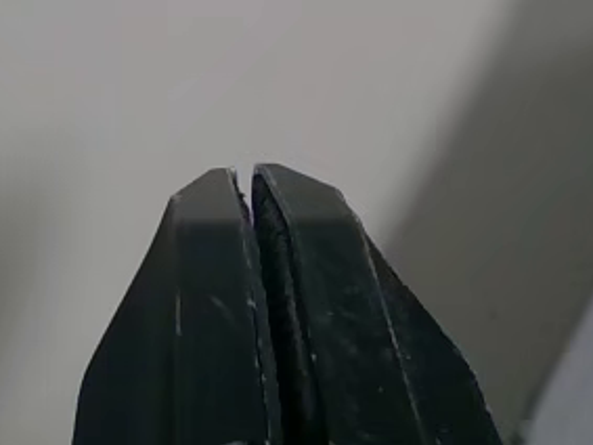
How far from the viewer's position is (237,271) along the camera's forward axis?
7.3cm

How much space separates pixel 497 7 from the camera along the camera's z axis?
0.590 ft

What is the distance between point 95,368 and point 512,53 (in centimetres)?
13.5

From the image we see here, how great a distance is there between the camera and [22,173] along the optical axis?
16.7cm

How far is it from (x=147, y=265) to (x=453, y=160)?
0.105 m

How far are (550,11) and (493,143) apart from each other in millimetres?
33

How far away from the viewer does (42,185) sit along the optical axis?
166 millimetres

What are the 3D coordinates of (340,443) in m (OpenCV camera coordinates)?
(0.003, 0.015, 0.060)

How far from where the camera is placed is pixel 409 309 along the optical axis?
0.073 metres

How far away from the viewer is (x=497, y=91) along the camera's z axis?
174 mm

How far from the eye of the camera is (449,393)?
0.221 feet

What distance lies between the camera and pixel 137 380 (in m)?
0.065

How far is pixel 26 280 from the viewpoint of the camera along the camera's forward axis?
0.160 m

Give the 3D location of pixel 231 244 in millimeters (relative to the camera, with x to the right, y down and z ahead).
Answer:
(-6, 2, 76)

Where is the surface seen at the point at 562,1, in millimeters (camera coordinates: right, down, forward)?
(56, -47, 180)
